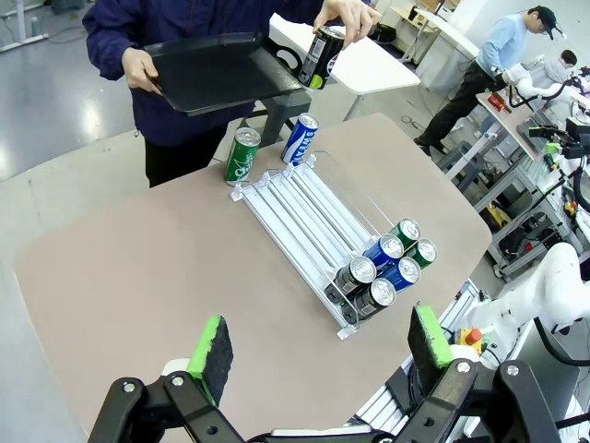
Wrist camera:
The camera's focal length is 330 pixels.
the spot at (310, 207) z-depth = 761mm
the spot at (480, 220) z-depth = 1002mm
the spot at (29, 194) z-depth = 1376mm
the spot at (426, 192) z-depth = 966mm
